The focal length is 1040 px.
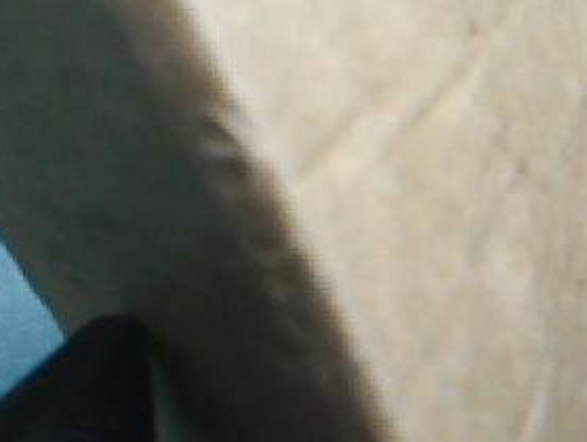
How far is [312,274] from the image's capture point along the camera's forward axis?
0.290 ft

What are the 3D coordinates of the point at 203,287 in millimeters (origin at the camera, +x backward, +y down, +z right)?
(-99, 6, -8)

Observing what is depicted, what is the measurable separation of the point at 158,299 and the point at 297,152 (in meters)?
0.029

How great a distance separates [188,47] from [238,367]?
1.36 inches

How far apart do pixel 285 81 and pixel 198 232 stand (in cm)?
1.6

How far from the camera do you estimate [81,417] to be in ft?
0.330

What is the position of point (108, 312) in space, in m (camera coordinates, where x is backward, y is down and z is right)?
(-0.124, 0.010, -0.021)

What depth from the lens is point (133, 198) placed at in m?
0.100

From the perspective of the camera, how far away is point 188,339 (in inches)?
4.32

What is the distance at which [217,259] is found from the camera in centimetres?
9.3

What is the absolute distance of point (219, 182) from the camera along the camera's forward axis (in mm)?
87

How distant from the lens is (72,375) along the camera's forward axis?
0.104 meters

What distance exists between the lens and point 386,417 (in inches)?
3.63

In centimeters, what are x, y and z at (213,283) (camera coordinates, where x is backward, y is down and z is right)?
(-9.7, 0.6, -0.7)

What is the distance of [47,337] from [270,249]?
0.858ft

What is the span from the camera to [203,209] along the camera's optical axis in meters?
0.090

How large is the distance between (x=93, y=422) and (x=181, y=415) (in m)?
0.022
